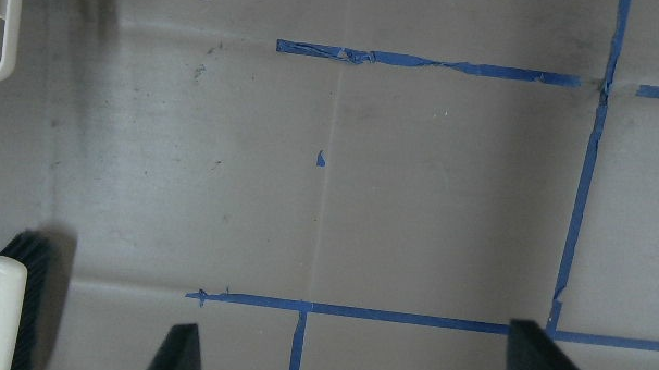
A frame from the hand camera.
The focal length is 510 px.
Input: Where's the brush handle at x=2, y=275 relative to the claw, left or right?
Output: left
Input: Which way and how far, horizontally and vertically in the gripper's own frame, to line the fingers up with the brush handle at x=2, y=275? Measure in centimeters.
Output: 27.3 centimeters to the left / 7.5 centimeters down
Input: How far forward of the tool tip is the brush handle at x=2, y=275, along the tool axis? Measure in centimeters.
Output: approximately 25.5 centimeters
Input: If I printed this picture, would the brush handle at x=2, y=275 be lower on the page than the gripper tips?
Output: no
